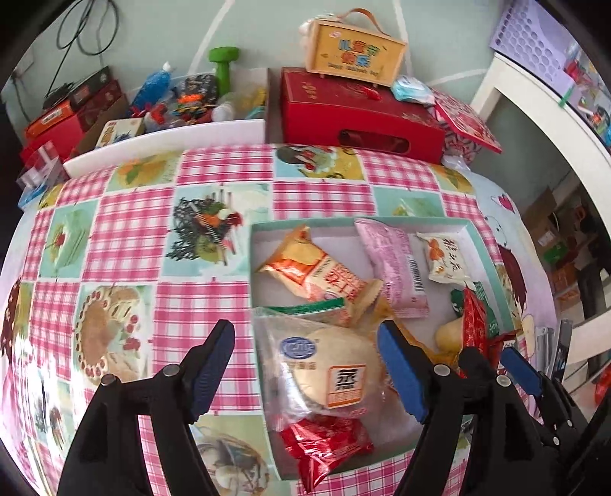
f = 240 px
can see the round bun packet = 1
camera depth of the surface at x=382, y=243 (cm) = 21
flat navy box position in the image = no flat navy box in view
